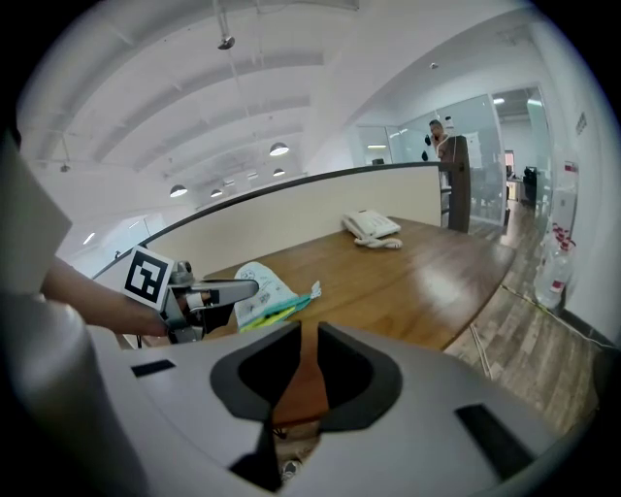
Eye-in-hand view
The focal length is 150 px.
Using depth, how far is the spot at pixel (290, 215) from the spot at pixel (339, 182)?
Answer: 269 millimeters.
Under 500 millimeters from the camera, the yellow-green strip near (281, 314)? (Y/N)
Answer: Y.
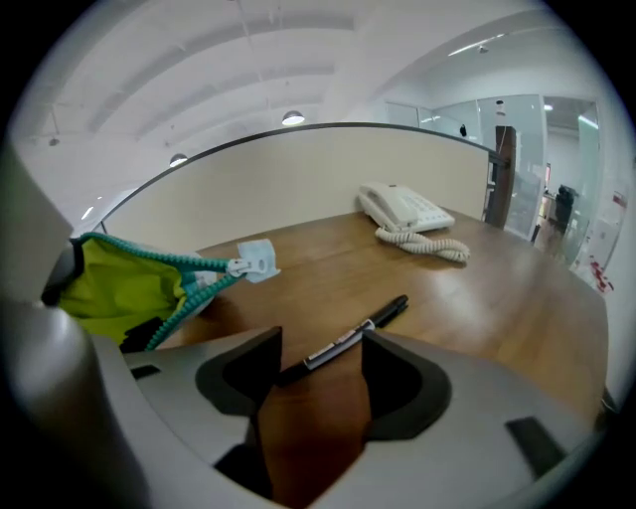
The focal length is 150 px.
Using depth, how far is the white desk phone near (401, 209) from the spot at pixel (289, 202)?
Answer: 291 millimeters.
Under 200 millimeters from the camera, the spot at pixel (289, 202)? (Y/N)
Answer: N.
